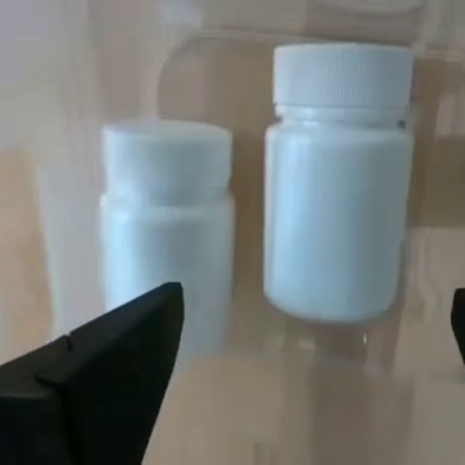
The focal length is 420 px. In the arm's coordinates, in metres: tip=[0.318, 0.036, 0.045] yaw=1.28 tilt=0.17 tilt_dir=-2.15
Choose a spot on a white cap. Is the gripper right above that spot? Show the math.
White cap: at (331, 75)
Spot straight below the gripper: (326, 301)
Gap right in the picture ~ 0.000 m
Gap up in the picture ~ 0.057 m
Picture right, in the arm's axes = (cos(yaw), sin(yaw)) = (cos(1.28), sin(1.28)) = (0.287, 0.958)
Picture up, in the arm's axes = (-sin(yaw), cos(yaw)) = (-0.958, 0.287)
Move = gap right * picture right + gap up * picture up = 0.000 * (0.287, 0.958) + 0.057 * (-0.958, 0.287) = (-0.055, 0.016) m
New position = tip + move = (0.318, 0.036) + (-0.055, 0.016) = (0.263, 0.052) m
Distance to move = sqrt((-0.055)**2 + 0.016**2) = 0.057 m
Lined up (within 0.02 m)? 0.057 >= 0.02, so no
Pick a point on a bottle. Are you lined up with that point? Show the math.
Bottle: at (340, 141)
Spot straight below the gripper: (326, 301)
Gap right in the picture ~ 0.002 m
Gap up in the picture ~ 0.043 m
Picture right, in the arm's axes = (cos(yaw), sin(yaw)) = (cos(1.28), sin(1.28)) = (0.287, 0.958)
Picture up, in the arm's axes = (-sin(yaw), cos(yaw)) = (-0.958, 0.287)
Move = gap right * picture right + gap up * picture up = 0.002 * (0.287, 0.958) + 0.043 * (-0.958, 0.287) = (-0.041, 0.014) m
New position = tip + move = (0.318, 0.036) + (-0.041, 0.014) = (0.277, 0.050) m
Distance to move = sqrt((-0.041)**2 + 0.014**2) = 0.043 m
Lined up (within 0.02 m)? 0.043 >= 0.02, so no
